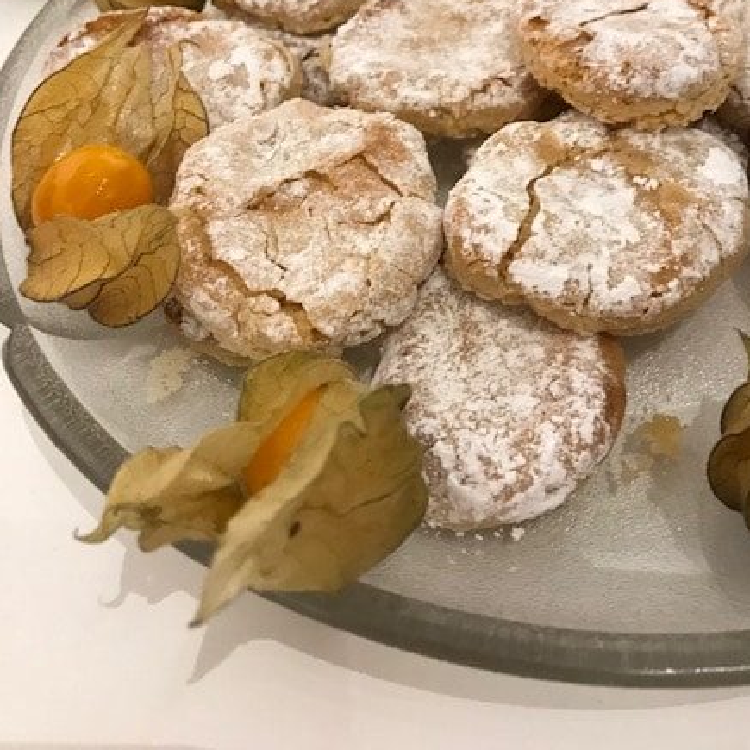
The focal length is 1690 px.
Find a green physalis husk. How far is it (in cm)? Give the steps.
Location: (306, 497)
Endpoints: (85, 538), (416, 445)
Apparent span = √((416 − 85)² + (538 − 445)²) = 344 px
Physical span ≈ 5.0 cm
Depth = focal length × physical span / apparent span = 1690 × 5.0 / 344 = 24.6 cm
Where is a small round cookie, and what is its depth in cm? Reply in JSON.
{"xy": [599, 221], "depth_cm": 28.7}
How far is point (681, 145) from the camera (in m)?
0.299
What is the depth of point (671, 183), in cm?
29.1
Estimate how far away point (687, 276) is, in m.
0.281
